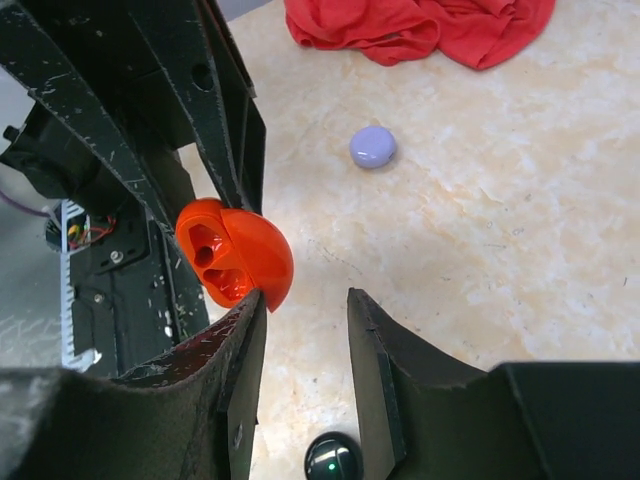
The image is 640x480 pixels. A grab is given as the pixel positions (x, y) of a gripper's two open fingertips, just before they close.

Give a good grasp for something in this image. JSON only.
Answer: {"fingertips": [[342, 158], [405, 145]]}

